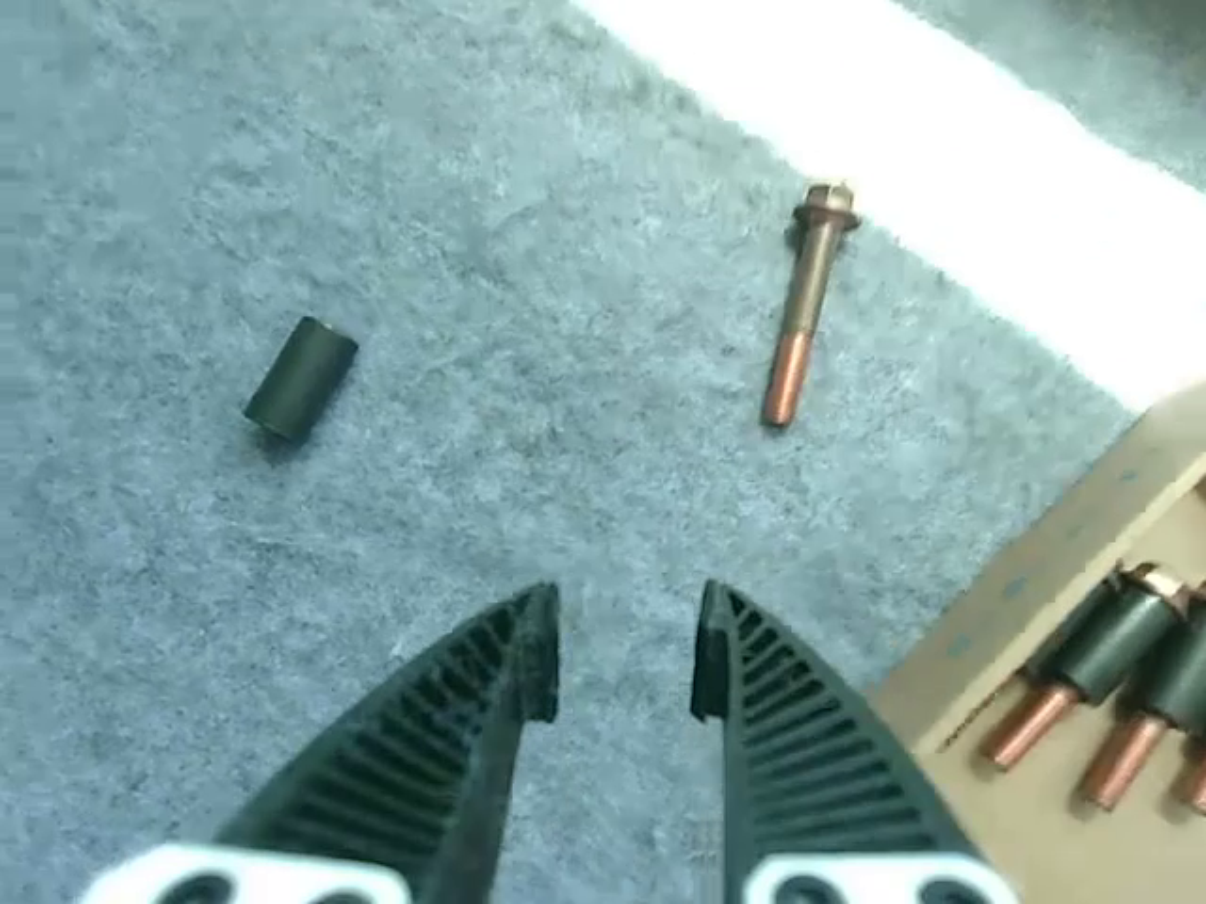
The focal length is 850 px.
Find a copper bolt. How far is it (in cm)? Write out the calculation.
Location: (805, 302)
Opposite edges: (794, 416), (832, 182)
Span in the image = √((832 - 794)² + (416 - 182)²) = 237 px
Actual span ≈ 7.0 cm
Depth = focal length · actual span / span in the image = 850 · 7.0 / 237 = 25.1 cm
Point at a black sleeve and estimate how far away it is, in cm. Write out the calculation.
Location: (302, 377)
Opposite edges: (269, 433), (333, 330)
Span in the image = √((333 - 269)² + (433 - 330)²) = 121 px
Actual span ≈ 3.3 cm
Depth = focal length · actual span / span in the image = 850 · 3.3 / 121 = 23.2 cm
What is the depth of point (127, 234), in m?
0.257
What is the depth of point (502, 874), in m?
0.236
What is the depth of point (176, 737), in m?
0.237
